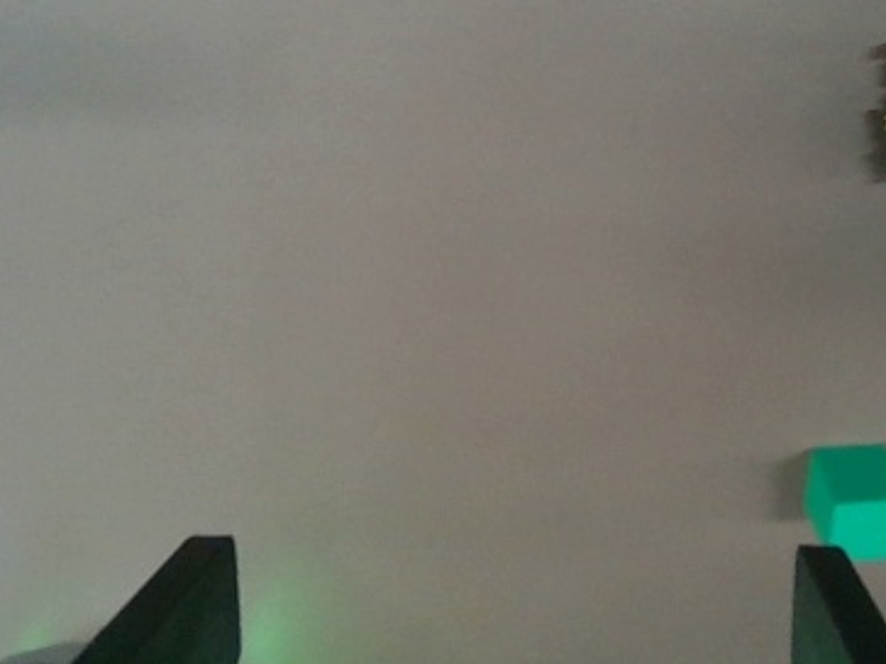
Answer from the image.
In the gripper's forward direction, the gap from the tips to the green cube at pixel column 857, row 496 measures 15.4 inches.
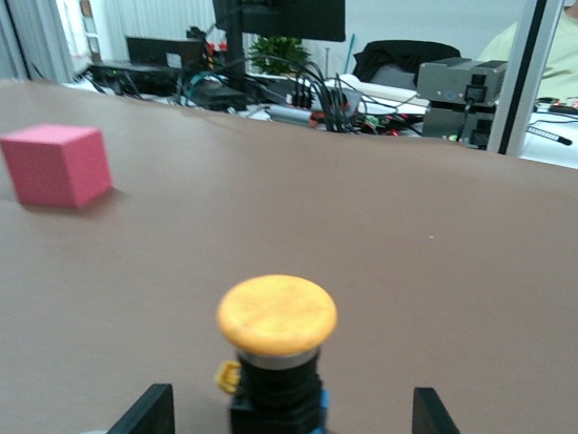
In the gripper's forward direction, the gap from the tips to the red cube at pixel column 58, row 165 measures 7.6 inches.
